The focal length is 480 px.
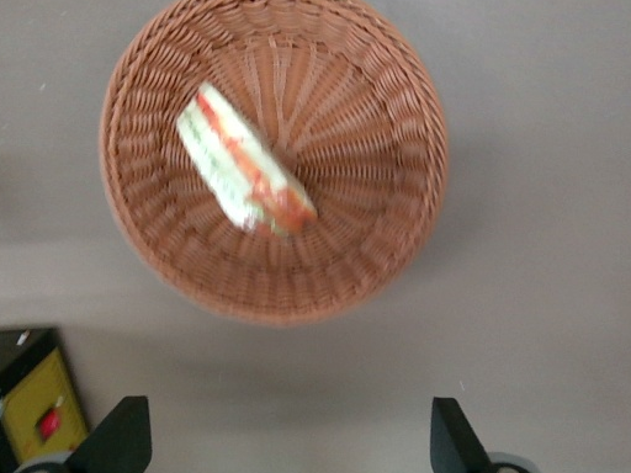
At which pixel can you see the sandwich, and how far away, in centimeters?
(245, 163), 35.5 centimeters

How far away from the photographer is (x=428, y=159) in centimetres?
40.5

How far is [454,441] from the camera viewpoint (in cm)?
11.6

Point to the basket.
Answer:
(275, 148)

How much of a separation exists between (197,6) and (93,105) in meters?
0.153

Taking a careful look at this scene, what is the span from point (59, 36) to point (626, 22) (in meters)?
0.494

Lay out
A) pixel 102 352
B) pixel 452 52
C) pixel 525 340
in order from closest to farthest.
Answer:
pixel 452 52 → pixel 525 340 → pixel 102 352

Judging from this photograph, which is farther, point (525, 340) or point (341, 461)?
point (341, 461)

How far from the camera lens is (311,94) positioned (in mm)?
428

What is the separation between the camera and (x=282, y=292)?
18.36 inches

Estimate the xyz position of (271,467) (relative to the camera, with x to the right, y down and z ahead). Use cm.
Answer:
(-5.5, 29.0, 59.0)

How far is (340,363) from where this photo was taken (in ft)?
1.746

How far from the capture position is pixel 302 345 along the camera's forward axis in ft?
1.730

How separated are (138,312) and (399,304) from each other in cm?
28.5

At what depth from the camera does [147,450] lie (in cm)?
14.7

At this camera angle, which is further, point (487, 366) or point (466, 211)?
point (487, 366)

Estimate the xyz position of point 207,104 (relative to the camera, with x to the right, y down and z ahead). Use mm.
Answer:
(-90, -110, 404)

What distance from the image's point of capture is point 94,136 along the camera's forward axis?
465 millimetres

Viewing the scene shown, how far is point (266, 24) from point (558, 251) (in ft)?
1.150
